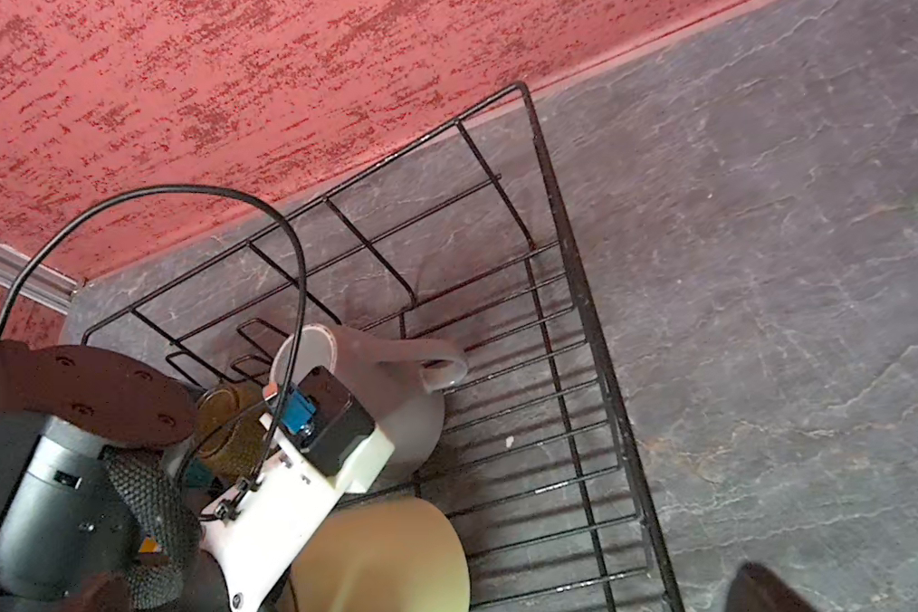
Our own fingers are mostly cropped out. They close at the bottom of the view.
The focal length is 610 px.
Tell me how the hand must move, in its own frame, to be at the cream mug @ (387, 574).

1.6 cm left / 16.4 cm down / 13.3 cm forward.

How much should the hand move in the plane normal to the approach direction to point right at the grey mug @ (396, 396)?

1.6 cm left / 15.3 cm down.

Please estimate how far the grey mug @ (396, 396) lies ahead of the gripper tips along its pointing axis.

Approximately 24.2 cm.

